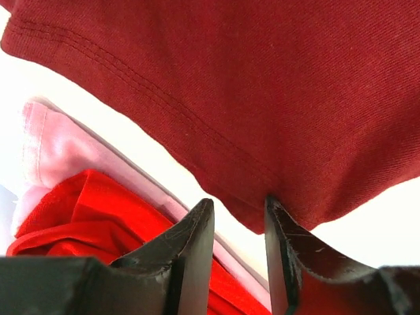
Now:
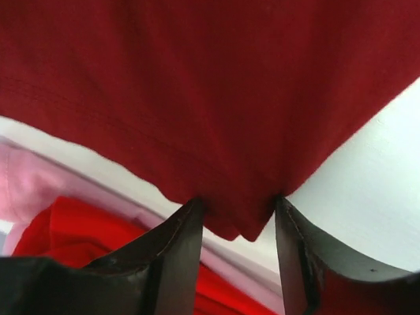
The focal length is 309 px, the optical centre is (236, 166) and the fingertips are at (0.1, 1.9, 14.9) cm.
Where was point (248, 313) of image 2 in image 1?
[250, 314]
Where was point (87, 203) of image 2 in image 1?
[117, 181]
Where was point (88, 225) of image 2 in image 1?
[116, 204]
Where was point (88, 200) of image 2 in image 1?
[119, 179]
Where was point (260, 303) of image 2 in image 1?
[260, 303]
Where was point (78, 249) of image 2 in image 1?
[100, 227]
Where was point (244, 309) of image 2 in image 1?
[247, 309]
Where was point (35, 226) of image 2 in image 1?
[58, 193]
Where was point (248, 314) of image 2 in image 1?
out of view
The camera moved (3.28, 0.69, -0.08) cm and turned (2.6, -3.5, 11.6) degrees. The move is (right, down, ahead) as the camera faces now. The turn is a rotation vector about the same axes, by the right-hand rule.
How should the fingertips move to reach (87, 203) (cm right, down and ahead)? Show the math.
In image 1: (117, 181)
Lens distortion: small
Without the rotation = (117, 181) rotated by (-2.6, 3.5, -11.6) degrees = (144, 216)
Shift in x = 144 − 87 = 57 px
Pixels from centre = 144 − 236 = -92 px
Depth = (focal length × move right − pixels from centre × move ahead) ÷ shift = (309 × 3.28 − (-92) × (-0.08)) ÷ 57 = (1013.52 − 7.36) ÷ 57 = 1006.16 ÷ 57 = 17.7 cm
Right of the camera = (x − centre x) × depth ÷ focal length = (87 − 236) × 17.7 ÷ 309 = -8.5 cm
Down from the camera = (y − centre y) × depth ÷ focal length = (203 − 166) × 17.7 ÷ 309 = 2.1 cm
Offset = (right, down, depth) − fingertips = (-8.5, 2.1, 17.7) − (0.1, 1.9, 14.9) = (-8.6, 0.2, 2.8) cm
Between the fingers? no
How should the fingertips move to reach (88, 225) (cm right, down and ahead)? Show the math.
In image 1: (116, 204)
Lens distortion: small
Without the rotation = (116, 204) rotated by (-2.6, 3.5, -11.6) degrees = (148, 239)
Shift in x = 148 − 88 = 60 px
Pixels from centre = 148 − 236 = -88 px
Depth = (focal length × move right − pixels from centre × move ahead) ÷ shift = (309 × 3.28 − (-88) × (-0.08)) ÷ 60 = (1013.52 − 7.04) ÷ 60 = 1006.48 ÷ 60 = 16.8 cm
Right of the camera = (x − centre x) × depth ÷ focal length = (88 − 236) × 16.8 ÷ 309 = -8.0 cm
Down from the camera = (y − centre y) × depth ÷ focal length = (225 − 166) × 16.8 ÷ 309 = 3.2 cm
Offset = (right, down, depth) − fingertips = (-8.0, 3.2, 16.8) − (0.1, 1.9, 14.9) = (-8.1, 1.3, 1.9) cm
Between the fingers? no
